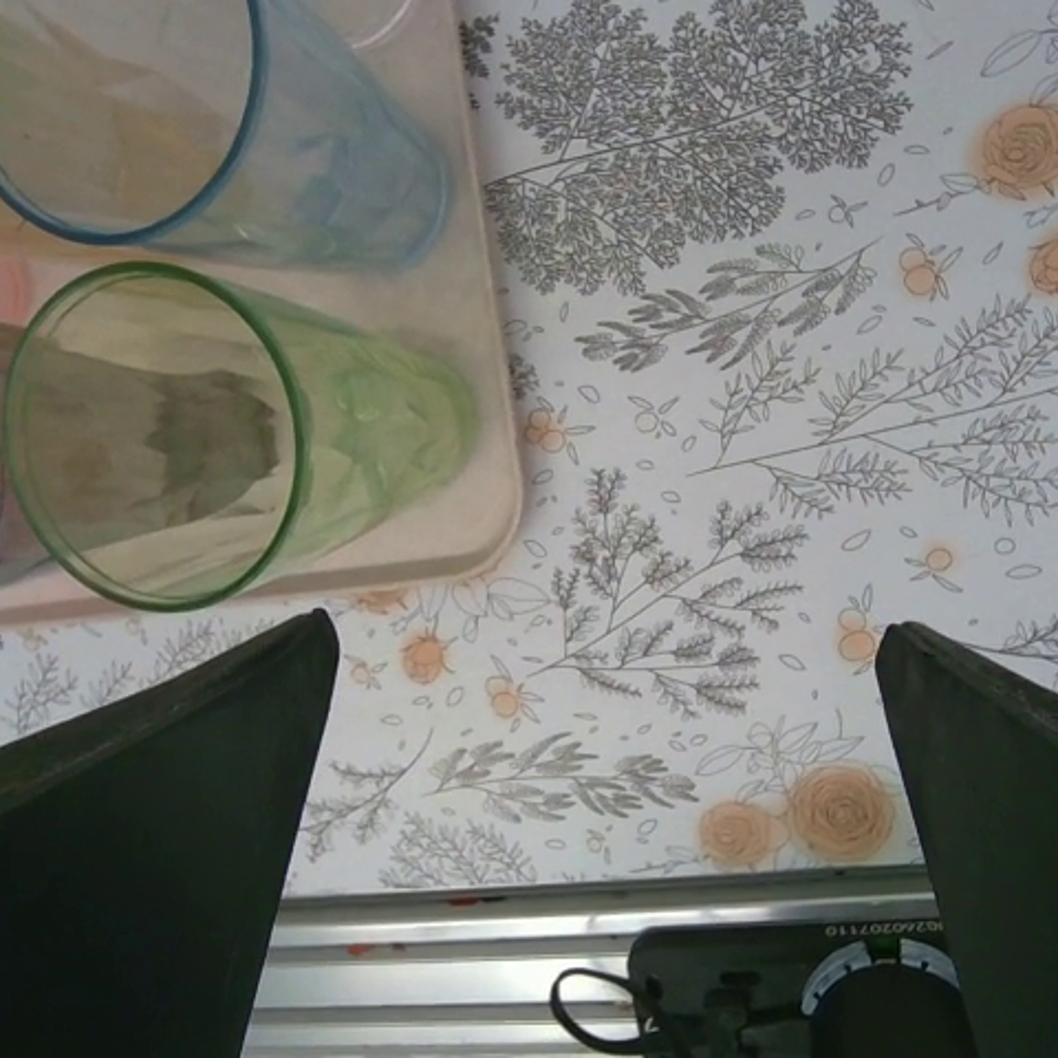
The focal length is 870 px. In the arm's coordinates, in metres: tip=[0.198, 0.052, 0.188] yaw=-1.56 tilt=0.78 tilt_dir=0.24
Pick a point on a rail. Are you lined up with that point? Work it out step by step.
Rail: pixel (435, 984)
Spot straight below the gripper: (719, 523)
Gap right in the picture: about -0.121 m
Gap up in the picture: about -0.204 m
Picture right, in the arm's axes = (cos(yaw), sin(yaw)) = (cos(-1.56), sin(-1.56)) = (0.011, -1.000)
Picture up, in the arm's axes = (-sin(yaw), cos(yaw)) = (1.000, 0.011)
Move = gap right * picture right + gap up * picture up = -0.121 * (0.011, -1.000) + (-0.204) * (1.000, 0.011) = (-0.205, 0.119) m
Target = tip + move = (0.198, 0.052) + (-0.205, 0.119) = (-0.007, 0.171) m
Length of the move = sqrt((-0.205)^2 + 0.119^2) = 0.237 m
Lined up (within 0.02 m)? 0.237 >= 0.02, so no
